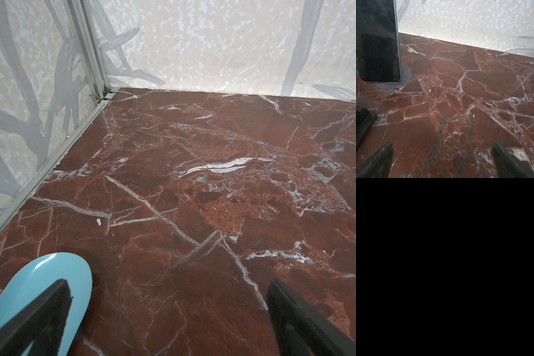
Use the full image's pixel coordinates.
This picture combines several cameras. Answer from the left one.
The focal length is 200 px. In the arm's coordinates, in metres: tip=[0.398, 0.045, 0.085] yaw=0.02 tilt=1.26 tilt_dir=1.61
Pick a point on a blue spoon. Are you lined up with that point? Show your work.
Blue spoon: at (33, 277)
Going straight down, the gripper lands at: (174, 330)
Offset right in the picture ≈ -0.111 m
Offset up in the picture ≈ 0.031 m
Picture right, in the arm's axes = (cos(yaw), sin(yaw)) = (cos(0.02), sin(0.02)) = (1.000, 0.020)
Picture up, in the arm's axes = (-sin(yaw), cos(yaw)) = (-0.020, 1.000)
Move = offset right × picture right + offset up × picture up = -0.111 × (1.000, 0.020) + 0.031 × (-0.020, 1.000) = (-0.112, 0.029) m
Goal = tip + move = (0.398, 0.045) + (-0.112, 0.029) = (0.286, 0.074) m
Distance to move = √((-0.112)² + 0.029²) = 0.116 m
Lined up (within 0.02 m)? 0.116 ≥ 0.02, so no
